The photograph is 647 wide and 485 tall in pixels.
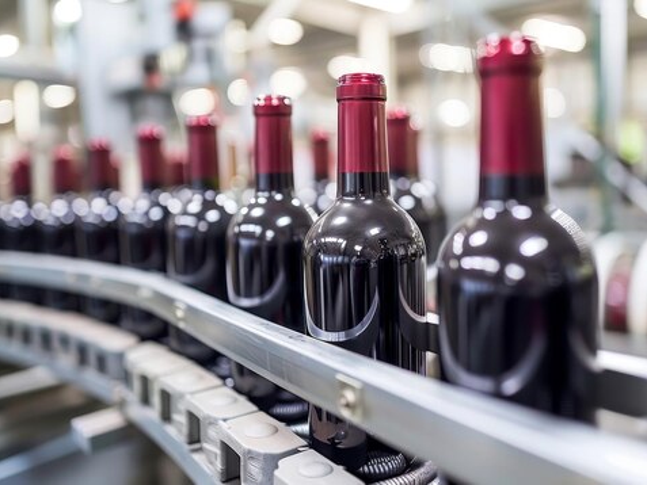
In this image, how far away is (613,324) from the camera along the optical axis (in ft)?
5.52

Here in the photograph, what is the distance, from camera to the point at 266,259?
0.64m

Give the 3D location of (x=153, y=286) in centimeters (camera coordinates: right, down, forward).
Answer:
(-20, 5, 79)

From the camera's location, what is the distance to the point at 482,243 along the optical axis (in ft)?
1.28

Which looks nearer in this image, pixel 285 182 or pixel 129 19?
pixel 285 182

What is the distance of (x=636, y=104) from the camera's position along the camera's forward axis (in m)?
9.57

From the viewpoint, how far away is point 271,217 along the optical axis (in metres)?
0.65

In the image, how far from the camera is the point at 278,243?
25.3 inches

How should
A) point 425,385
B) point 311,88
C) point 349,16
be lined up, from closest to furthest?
1. point 425,385
2. point 349,16
3. point 311,88

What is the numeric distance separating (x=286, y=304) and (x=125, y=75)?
1.36 meters

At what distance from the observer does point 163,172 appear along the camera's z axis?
3.50 feet

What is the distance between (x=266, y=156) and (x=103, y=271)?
408 millimetres

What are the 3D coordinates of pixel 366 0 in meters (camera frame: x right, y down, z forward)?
(0.38, -2.13, 5.73)

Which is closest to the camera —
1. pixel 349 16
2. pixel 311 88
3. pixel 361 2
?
pixel 361 2

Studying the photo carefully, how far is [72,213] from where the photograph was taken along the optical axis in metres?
1.25

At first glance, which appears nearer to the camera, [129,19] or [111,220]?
[111,220]

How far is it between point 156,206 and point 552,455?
2.63ft

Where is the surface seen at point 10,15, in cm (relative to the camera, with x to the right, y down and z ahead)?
(-248, -180, 531)

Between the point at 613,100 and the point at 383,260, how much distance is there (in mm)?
1926

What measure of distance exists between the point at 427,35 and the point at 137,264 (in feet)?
7.70

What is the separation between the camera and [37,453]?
1202 millimetres

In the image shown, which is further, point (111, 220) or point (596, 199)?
point (596, 199)

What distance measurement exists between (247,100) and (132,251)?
4.52ft
